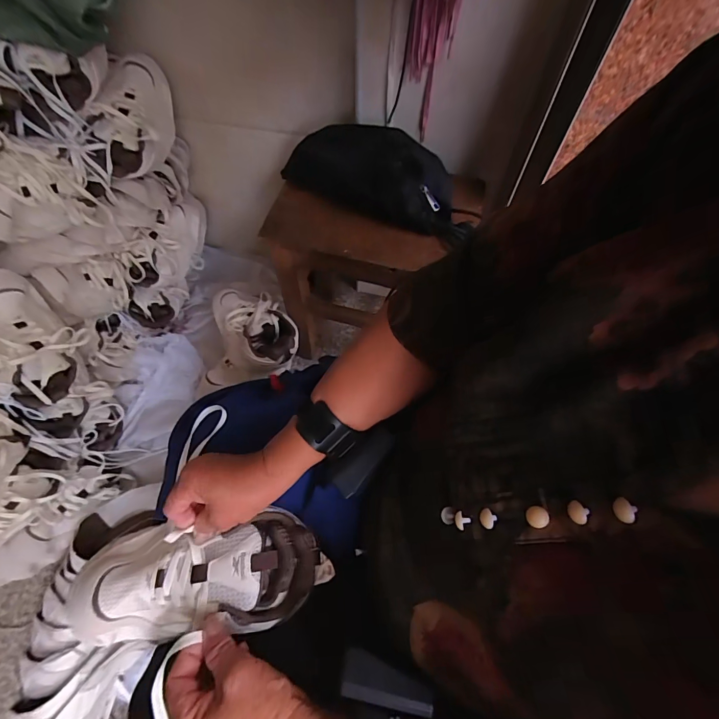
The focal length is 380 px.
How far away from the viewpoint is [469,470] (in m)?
0.24

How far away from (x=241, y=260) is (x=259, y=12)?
550 mm

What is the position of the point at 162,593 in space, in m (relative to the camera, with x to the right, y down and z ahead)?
(-0.184, 0.218, 0.357)

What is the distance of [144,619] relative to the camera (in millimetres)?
364

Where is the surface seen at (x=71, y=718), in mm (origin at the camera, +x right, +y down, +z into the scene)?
(-421, 525, 557)

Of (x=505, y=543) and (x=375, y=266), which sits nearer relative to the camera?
(x=505, y=543)

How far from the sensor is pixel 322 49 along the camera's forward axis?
0.72 meters

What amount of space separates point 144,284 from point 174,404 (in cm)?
27.0

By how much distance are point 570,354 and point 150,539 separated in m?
0.44

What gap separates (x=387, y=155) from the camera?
23.94 inches

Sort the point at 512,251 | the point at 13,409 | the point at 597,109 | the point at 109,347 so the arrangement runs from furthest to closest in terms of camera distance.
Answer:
the point at 109,347 > the point at 13,409 > the point at 597,109 > the point at 512,251

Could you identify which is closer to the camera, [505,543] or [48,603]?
[505,543]

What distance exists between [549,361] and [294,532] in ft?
1.02

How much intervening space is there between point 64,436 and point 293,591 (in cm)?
58.7

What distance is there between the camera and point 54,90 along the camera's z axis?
0.57m

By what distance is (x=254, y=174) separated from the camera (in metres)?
0.88

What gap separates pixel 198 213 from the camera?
87.9 centimetres

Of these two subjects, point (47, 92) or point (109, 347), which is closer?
point (47, 92)

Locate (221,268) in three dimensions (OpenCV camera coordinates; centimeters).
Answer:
(-37.7, -24.7, 104.0)

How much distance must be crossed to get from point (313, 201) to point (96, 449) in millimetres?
662

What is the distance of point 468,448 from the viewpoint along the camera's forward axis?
0.24 metres

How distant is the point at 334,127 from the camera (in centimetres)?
60.2

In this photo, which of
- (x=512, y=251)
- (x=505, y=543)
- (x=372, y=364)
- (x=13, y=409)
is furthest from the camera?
(x=13, y=409)
